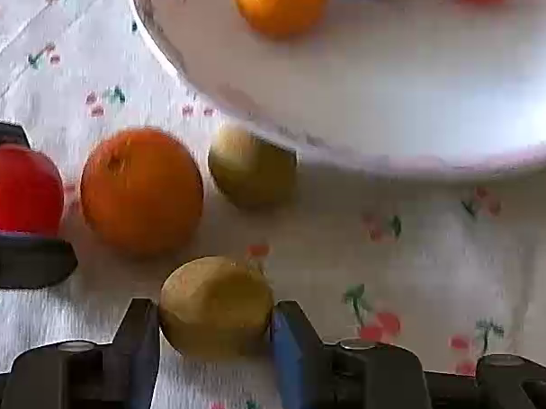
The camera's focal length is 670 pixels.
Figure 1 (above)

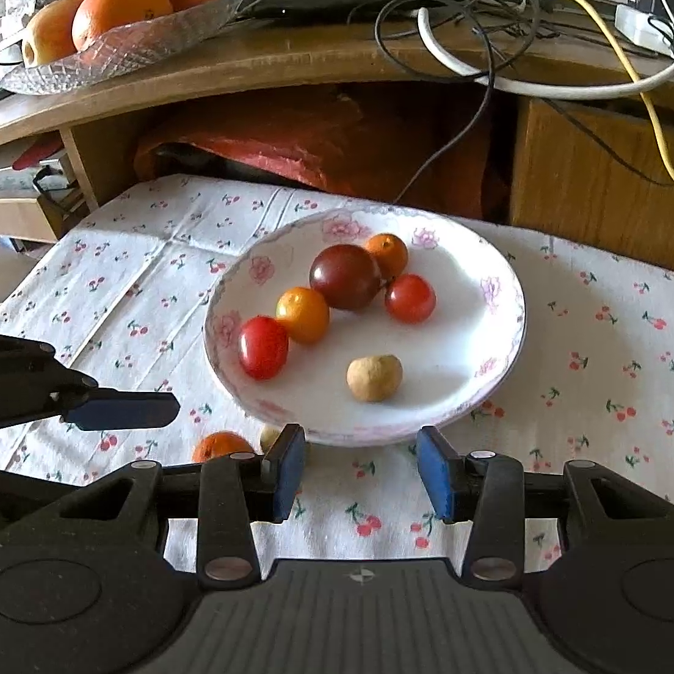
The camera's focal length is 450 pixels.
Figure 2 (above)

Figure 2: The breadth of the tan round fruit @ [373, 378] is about 2.8 centimetres.
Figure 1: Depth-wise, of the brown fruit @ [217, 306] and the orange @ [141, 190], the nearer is the brown fruit.
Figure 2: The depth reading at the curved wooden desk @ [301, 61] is 25.3 centimetres.
